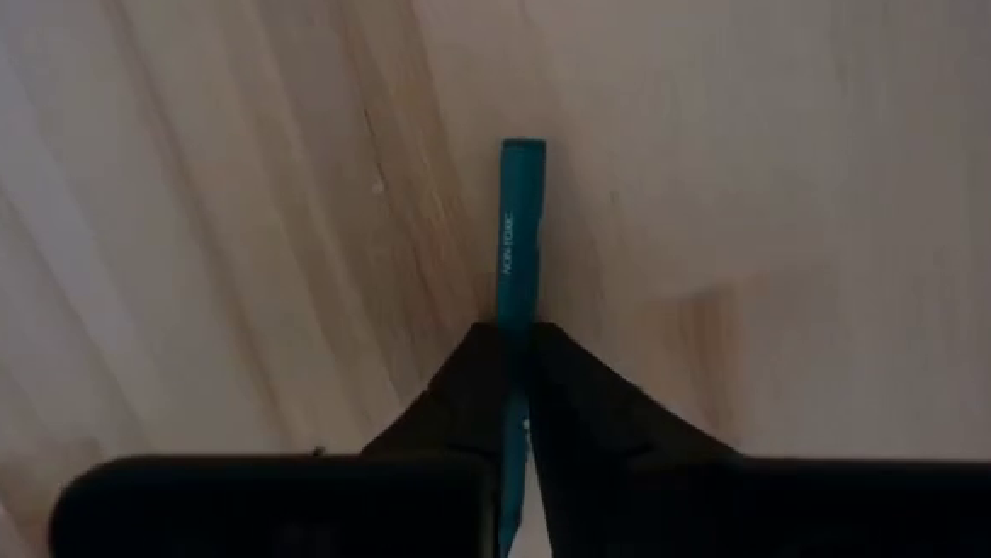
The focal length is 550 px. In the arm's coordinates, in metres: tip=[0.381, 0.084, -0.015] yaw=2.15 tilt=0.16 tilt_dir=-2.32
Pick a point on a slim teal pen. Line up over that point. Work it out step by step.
Slim teal pen: at (520, 220)
Going straight down, the gripper lands at: (525, 352)
Offset right in the image ≈ -0.001 m
Offset up in the image ≈ 0.027 m
Image right, in the arm's axes = (cos(yaw), sin(yaw)) = (cos(2.15), sin(2.15)) = (-0.547, 0.837)
Image up, in the arm's axes = (-sin(yaw), cos(yaw)) = (-0.837, -0.547)
Move = offset right × image right + offset up × image up = -0.001 × (-0.547, 0.837) + 0.027 × (-0.837, -0.547) = (-0.022, -0.016) m
New position = tip + move = (0.381, 0.084) + (-0.022, -0.016) = (0.359, 0.068) m
Length of the move = √((-0.022)² + (-0.016)²) = 0.027 m
Lined up to begin with (within 0.02 m)? 0.027 ≥ 0.02, so no
